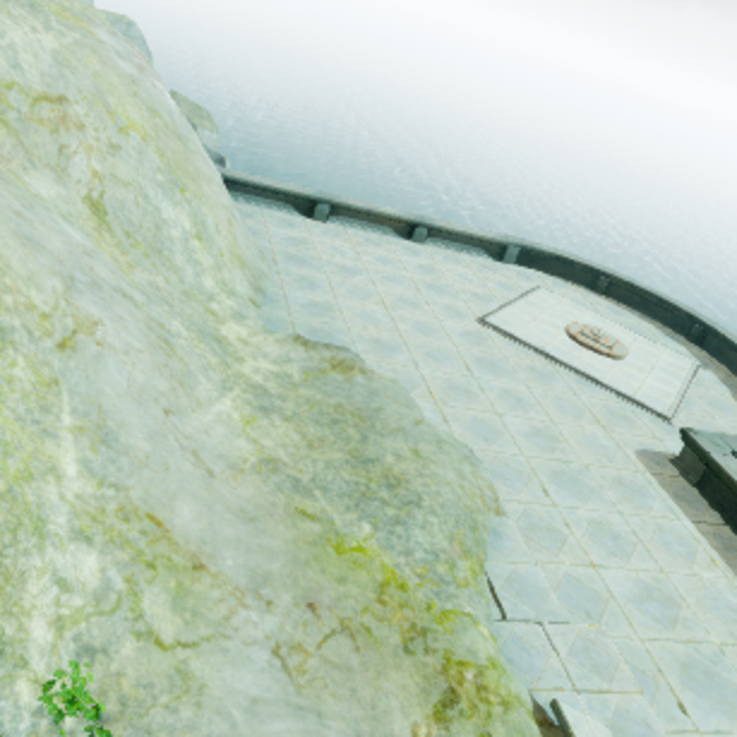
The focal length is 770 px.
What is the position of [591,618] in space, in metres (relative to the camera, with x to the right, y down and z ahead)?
(3.50, 3.71, 13.04)

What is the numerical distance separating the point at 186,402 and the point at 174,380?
1.32 feet

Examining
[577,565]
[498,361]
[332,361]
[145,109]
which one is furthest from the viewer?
[498,361]

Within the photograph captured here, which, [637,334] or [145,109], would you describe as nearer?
[145,109]

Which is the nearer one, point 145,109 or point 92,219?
point 92,219

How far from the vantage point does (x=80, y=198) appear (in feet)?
48.5

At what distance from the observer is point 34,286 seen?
10.8 meters

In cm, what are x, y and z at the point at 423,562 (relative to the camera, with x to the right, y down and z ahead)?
(82, 267, 1202)

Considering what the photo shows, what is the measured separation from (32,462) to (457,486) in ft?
23.6

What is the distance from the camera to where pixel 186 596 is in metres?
9.75

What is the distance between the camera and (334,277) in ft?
71.6

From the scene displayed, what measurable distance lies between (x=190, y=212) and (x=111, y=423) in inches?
325

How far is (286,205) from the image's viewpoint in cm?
2533

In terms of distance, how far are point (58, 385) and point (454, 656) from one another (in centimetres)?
621

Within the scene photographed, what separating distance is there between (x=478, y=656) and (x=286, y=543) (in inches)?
113

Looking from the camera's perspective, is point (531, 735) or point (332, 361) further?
point (332, 361)

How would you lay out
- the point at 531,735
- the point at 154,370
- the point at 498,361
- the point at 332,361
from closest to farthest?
the point at 531,735
the point at 154,370
the point at 332,361
the point at 498,361

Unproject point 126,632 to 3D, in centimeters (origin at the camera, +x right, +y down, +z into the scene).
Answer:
(-259, 269, 903)

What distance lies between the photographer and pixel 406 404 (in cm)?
1603

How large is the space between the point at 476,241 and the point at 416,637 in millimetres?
19050

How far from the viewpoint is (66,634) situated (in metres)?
8.62

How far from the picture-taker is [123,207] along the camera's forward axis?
15905 mm

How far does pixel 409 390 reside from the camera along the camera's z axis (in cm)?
1750
